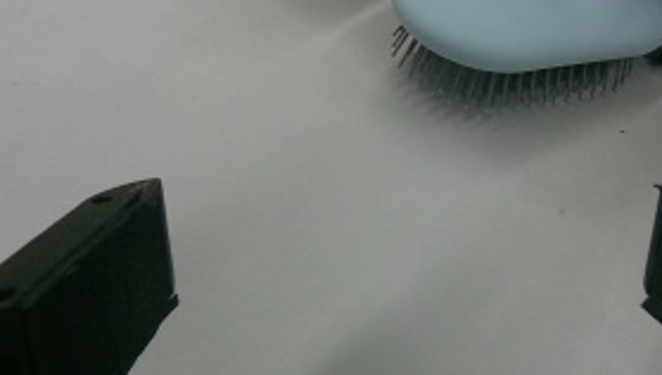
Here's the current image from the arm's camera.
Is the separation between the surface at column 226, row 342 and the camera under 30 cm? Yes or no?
yes
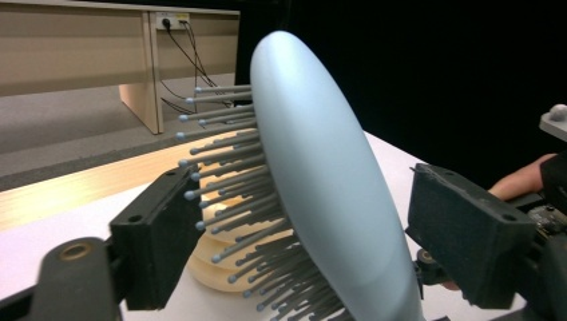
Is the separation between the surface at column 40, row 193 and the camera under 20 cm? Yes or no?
no
